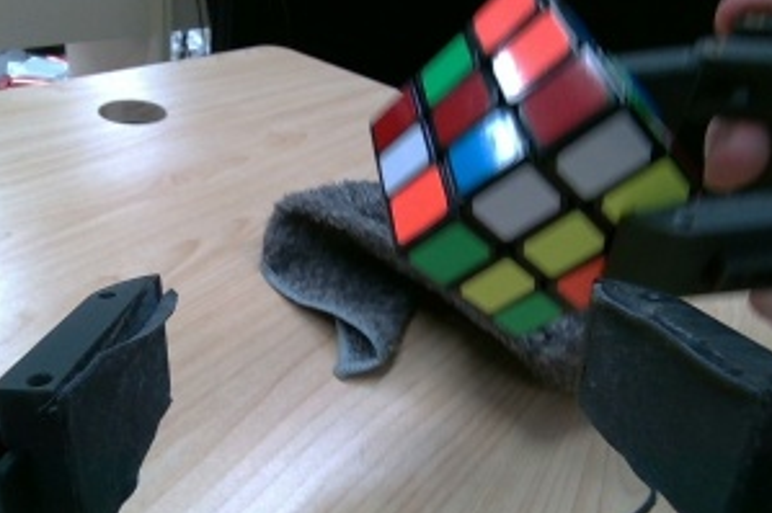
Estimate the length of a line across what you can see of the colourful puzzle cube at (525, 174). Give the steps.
Actual size ≈ 6.6 cm
Opposite edges: (419, 72), (605, 251)
Apparent size = √((605 − 419)² + (251 − 72)²) = 258 px
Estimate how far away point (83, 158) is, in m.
0.348
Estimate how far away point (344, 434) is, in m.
0.207
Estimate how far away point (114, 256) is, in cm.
27.4
